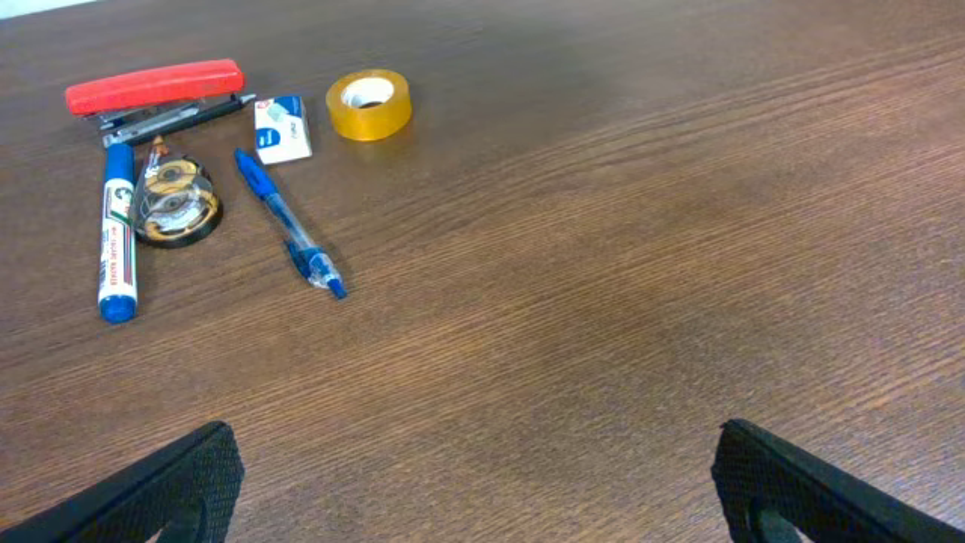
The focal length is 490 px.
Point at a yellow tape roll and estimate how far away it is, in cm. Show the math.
Pixel: (367, 98)
Edge pixels: (331, 113), (409, 97)
Span in the image = sqrt((409 - 331)^2 + (113 - 97)^2) = 80 px
Actual span: about 5.2 cm
Distance from the camera = focal length * actual span / span in the image = 490 * 5.2 / 80 = 31.9 cm
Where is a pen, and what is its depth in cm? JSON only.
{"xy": [312, 263], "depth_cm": 25.3}
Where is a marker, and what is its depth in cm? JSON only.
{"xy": [118, 281], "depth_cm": 24.2}
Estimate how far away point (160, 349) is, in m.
0.236
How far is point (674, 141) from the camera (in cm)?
31.3
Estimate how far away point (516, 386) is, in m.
0.219
